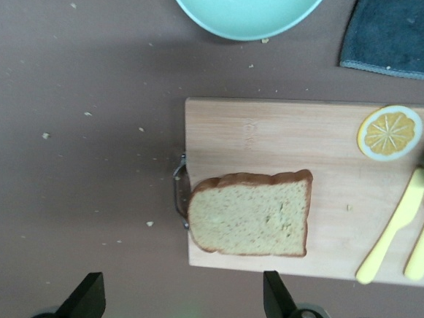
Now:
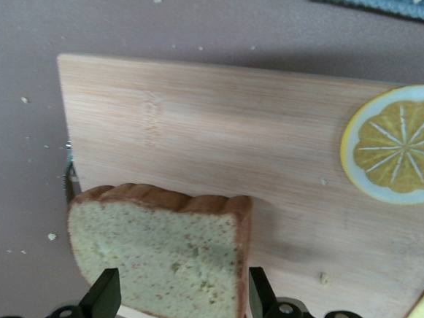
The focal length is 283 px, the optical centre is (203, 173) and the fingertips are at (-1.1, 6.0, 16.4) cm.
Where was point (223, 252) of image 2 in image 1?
[298, 202]
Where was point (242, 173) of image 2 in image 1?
[304, 157]
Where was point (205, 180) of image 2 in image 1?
[281, 164]
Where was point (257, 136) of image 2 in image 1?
[314, 136]
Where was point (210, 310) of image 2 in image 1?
[287, 240]
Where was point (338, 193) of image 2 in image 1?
[356, 160]
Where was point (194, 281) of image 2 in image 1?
[277, 225]
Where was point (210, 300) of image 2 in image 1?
[287, 234]
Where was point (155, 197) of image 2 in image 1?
[255, 178]
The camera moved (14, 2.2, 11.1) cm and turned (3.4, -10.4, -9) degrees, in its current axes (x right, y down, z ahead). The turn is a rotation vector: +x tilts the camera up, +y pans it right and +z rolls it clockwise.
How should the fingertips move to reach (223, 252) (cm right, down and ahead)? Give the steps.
In image 1: (298, 202)
Lens distortion: small
Without the rotation = (298, 202) rotated by (-3.4, 10.4, 9) degrees = (353, 242)
Disparity in x = 353 - 223 = 130 px
Pixels from centre = 353 - 203 = 150 px
Depth = (focal length · move right - pixels from centre · move ahead) / disparity = (283 · 14 - 150 · 11.1) / 130 = (3962 - 1665) / 130 = 2297 / 130 = 17.7 cm
Right of the camera = (x - centre x) · depth / focal length = (223 - 203) · 17.7 / 283 = 1.3 cm
Down from the camera = (y - centre y) · depth / focal length = (252 - 173) · 17.7 / 283 = 4.9 cm
From the fingertips = (right, down, depth) - fingertips = (1.3, 4.9, 17.7) - (-1.1, 6.0, 16.4) = (2.4, -1.1, 1.3) cm
Between the fingers? maybe
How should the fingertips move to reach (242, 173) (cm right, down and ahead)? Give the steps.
In image 1: (304, 157)
Lens distortion: small
Without the rotation = (304, 157) rotated by (-3.4, 10.4, 9) degrees = (367, 195)
Disparity in x = 367 - 242 = 125 px
Pixels from centre = 367 - 203 = 164 px
Depth = (focal length · move right - pixels from centre · move ahead) / disparity = (283 · 14 - 164 · 11.1) / 125 = (3962 - 1820.4) / 125 = 2141.6 / 125 = 17.1 cm
Right of the camera = (x - centre x) · depth / focal length = (242 - 203) · 17.1 / 283 = 2.4 cm
Down from the camera = (y - centre y) · depth / focal length = (173 - 173) · 17.1 / 283 = 0.0 cm
From the fingertips = (right, down, depth) - fingertips = (2.4, 0.0, 17.1) - (-1.1, 6.0, 16.4) = (3.5, -6.0, 0.7) cm
Between the fingers? no
